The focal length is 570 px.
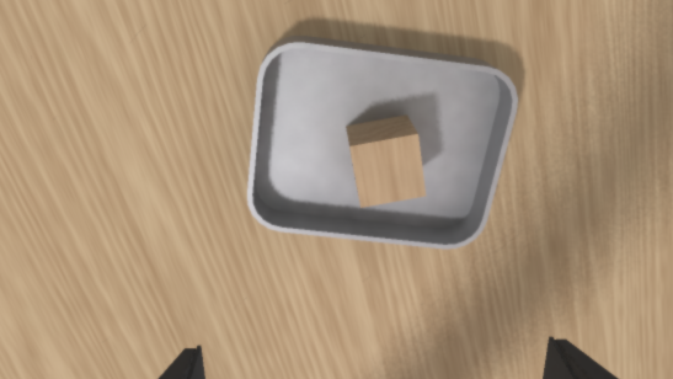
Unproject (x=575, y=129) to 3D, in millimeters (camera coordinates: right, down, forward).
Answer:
(145, -36, 349)

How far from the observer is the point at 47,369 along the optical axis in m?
0.403

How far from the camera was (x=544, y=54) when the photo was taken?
33.0 centimetres

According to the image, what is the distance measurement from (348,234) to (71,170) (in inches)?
6.83

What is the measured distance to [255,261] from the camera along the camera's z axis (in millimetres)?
375

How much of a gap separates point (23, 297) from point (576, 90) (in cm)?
37.7

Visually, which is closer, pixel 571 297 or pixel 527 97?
pixel 527 97

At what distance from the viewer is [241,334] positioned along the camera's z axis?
1.305 ft

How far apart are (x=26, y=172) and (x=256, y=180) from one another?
140mm

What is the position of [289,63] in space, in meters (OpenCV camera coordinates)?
(-0.027, -0.072, 0.322)

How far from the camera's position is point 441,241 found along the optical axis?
0.351 meters

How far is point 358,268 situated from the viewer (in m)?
0.381

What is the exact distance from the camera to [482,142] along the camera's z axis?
34.6 cm

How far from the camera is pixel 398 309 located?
15.56 inches

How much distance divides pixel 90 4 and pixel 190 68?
0.203ft
